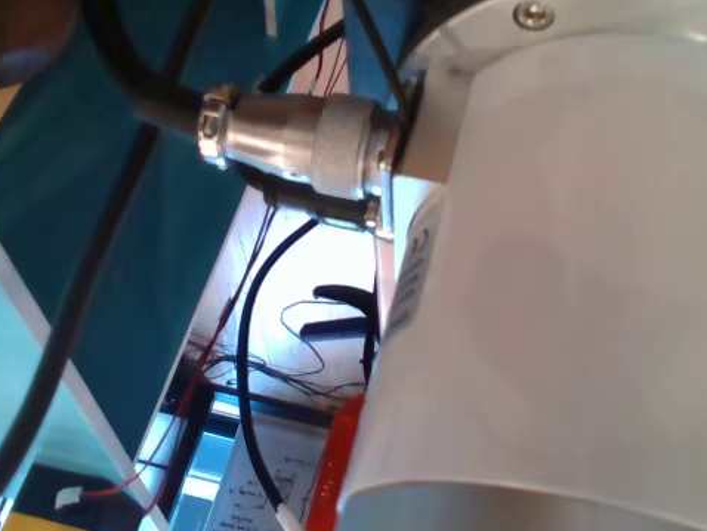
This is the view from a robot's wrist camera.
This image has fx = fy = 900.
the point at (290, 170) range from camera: 22.0 cm
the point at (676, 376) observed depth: 14.8 cm
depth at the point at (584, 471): 14.0 cm
